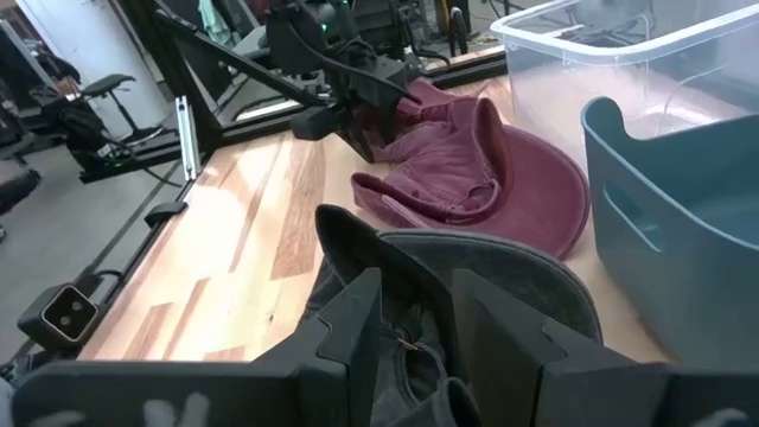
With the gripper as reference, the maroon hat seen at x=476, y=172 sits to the right.
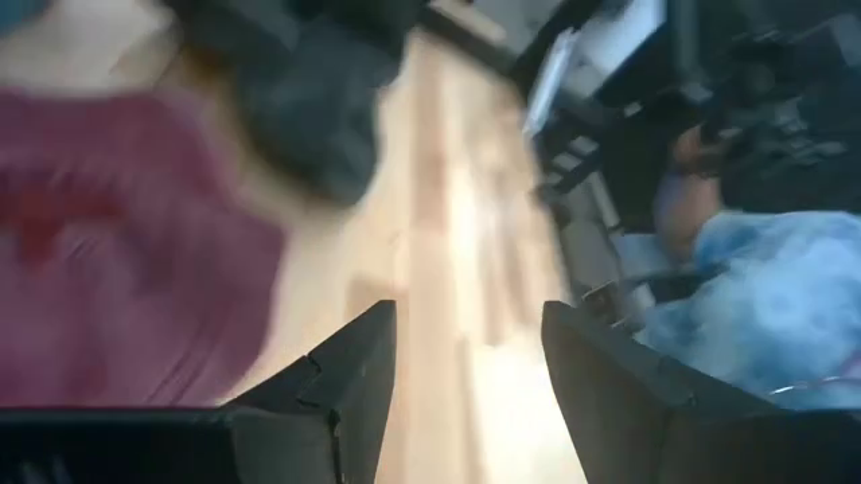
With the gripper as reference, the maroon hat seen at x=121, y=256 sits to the left.
